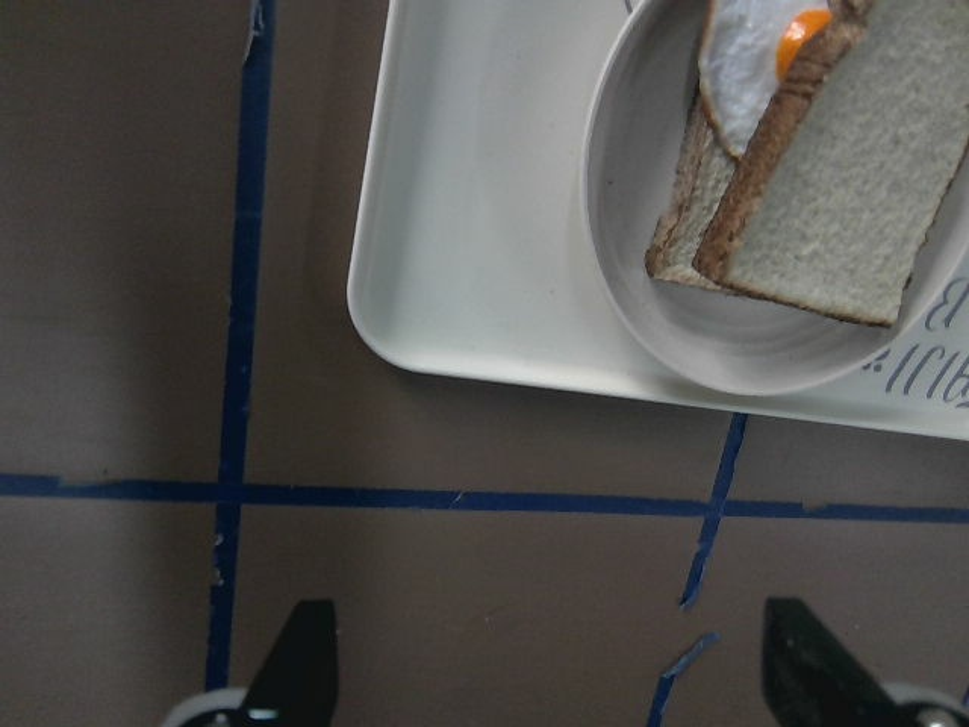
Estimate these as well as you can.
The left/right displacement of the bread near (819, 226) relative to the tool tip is 4.6 inches to the right.
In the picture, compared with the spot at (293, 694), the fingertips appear higher.
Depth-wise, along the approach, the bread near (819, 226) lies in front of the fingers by 4.9 inches.
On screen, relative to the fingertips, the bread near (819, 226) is higher.
